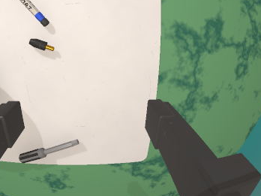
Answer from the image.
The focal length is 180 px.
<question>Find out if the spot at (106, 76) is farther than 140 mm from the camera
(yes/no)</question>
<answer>yes</answer>
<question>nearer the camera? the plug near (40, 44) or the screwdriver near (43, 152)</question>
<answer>The plug is the nearer one.</answer>
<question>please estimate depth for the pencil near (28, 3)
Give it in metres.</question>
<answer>The pencil near (28, 3) sits about 0.164 m away.</answer>
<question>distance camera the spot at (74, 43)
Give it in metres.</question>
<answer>About 0.205 m.</answer>
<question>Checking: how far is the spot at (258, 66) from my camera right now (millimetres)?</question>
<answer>Depth: 285 mm.</answer>
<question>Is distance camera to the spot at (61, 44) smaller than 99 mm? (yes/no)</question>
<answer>no</answer>
